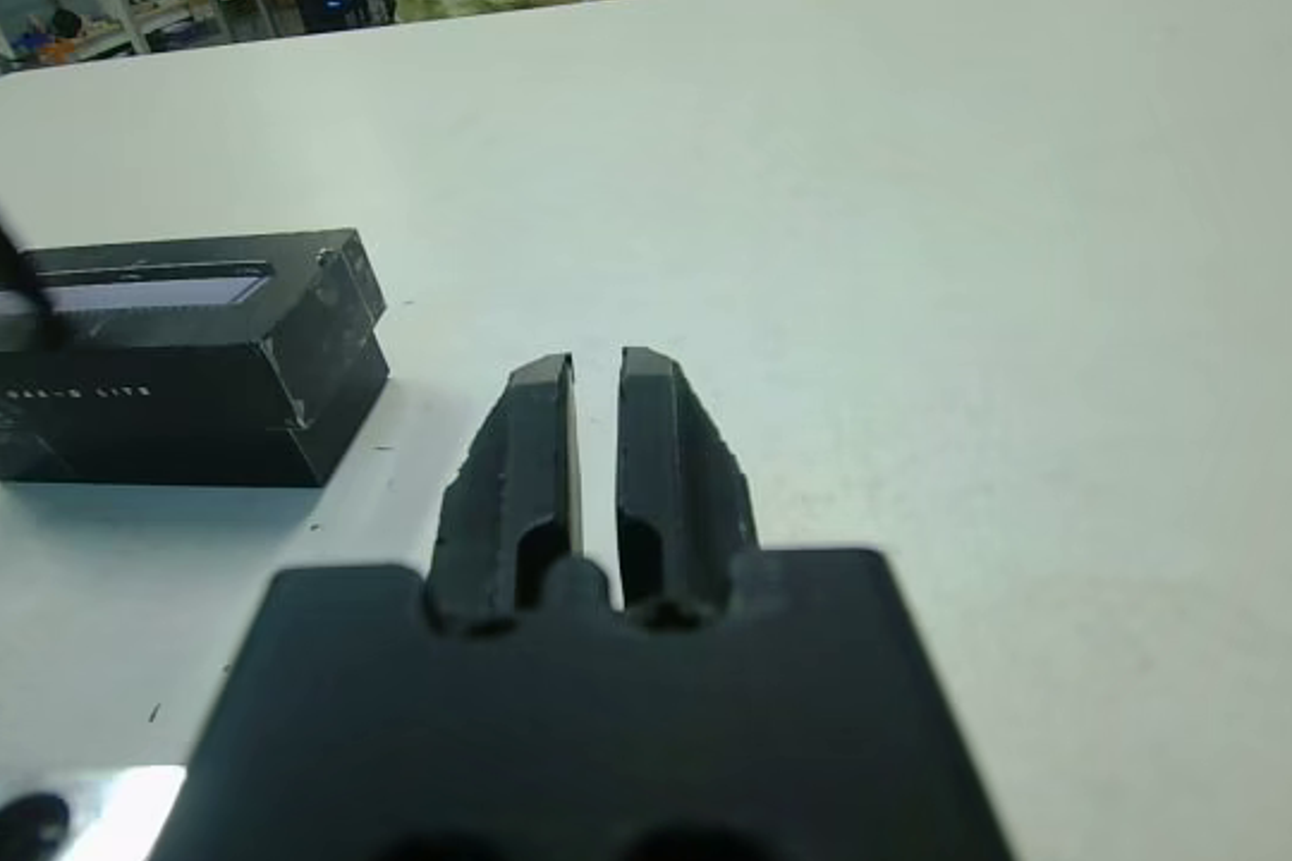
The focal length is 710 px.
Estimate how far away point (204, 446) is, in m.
0.175
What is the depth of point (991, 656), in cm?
12.2
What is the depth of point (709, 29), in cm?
48.0
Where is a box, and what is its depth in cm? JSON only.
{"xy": [142, 412], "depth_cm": 17.0}
